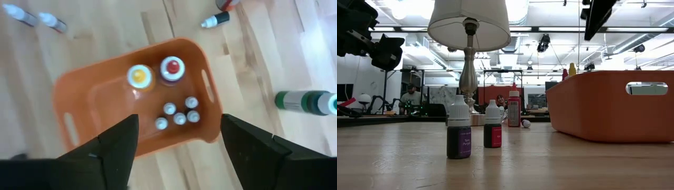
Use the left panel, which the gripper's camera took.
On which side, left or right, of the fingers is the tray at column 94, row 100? Left for the tray at column 94, row 100.
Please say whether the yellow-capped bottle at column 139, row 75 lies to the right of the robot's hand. No.
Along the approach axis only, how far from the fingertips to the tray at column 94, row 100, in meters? 0.172 m forward.
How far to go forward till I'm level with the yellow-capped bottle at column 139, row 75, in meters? The yellow-capped bottle at column 139, row 75 is 0.091 m ahead.
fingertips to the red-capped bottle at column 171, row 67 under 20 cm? Yes.
